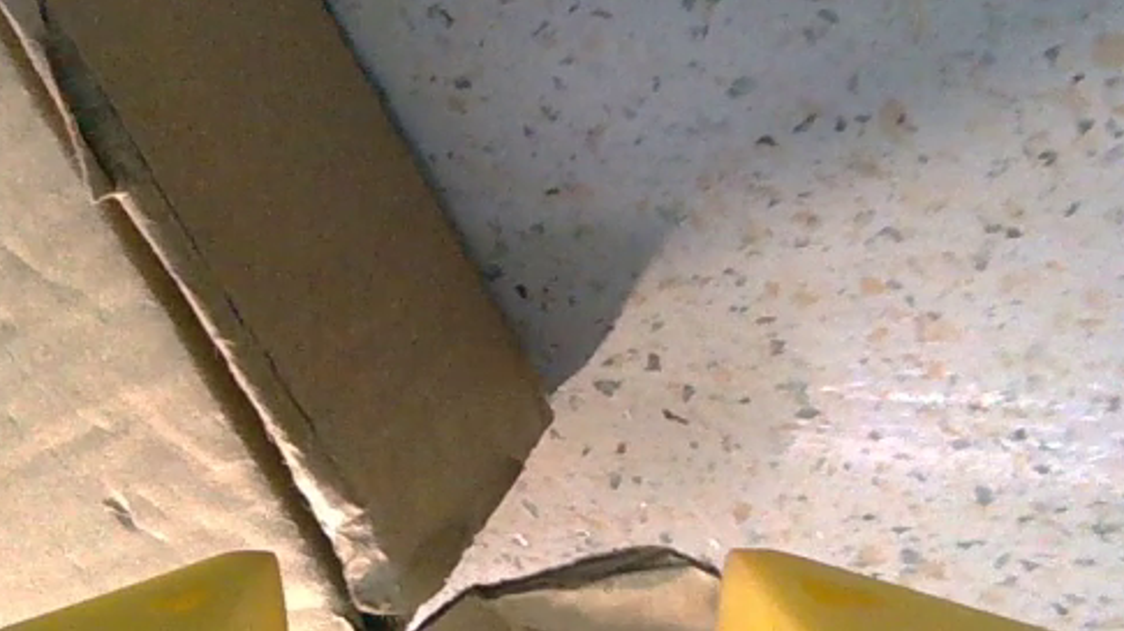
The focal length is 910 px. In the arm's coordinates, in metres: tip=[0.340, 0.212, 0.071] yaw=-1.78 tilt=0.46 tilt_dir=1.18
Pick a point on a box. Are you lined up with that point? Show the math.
Box: pixel (28, 396)
Where the gripper would land: (664, 352)
Gap right in the picture ~ -0.090 m
Gap up in the picture ~ -0.006 m
Picture right, in the arm's axes = (cos(yaw), sin(yaw)) = (cos(-1.78), sin(-1.78)) = (-0.208, -0.978)
Picture up, in the arm's axes = (-sin(yaw), cos(yaw)) = (0.978, -0.208)
Move = gap right * picture right + gap up * picture up = -0.090 * (-0.208, -0.978) + (-0.006) * (0.978, -0.208) = (0.013, 0.089) m
New position = tip + move = (0.340, 0.212) + (0.013, 0.089) = (0.353, 0.301) m
Length of the move = sqrt(0.013**2 + 0.089**2) = 0.090 m
Lined up (within 0.02 m)? 0.090 >= 0.02, so no
